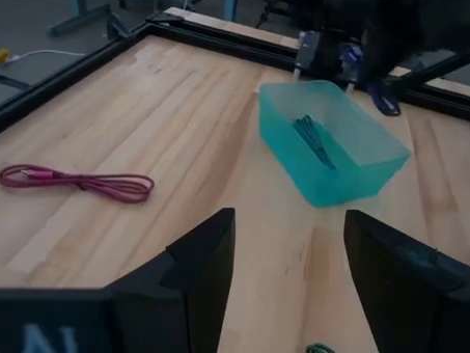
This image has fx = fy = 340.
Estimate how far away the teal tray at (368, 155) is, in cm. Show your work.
Physical size ≈ 20.7 cm
Opposite edges: (263, 85), (376, 192)
Size in pixels = √((376 − 263)² + (192 − 85)²) = 156 px
Depth = focal length × physical size ÷ size in pixels = 340 × 20.7 ÷ 156 = 45.1 cm
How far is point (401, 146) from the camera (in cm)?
40.9
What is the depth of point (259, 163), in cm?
44.2
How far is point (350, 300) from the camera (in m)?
0.317
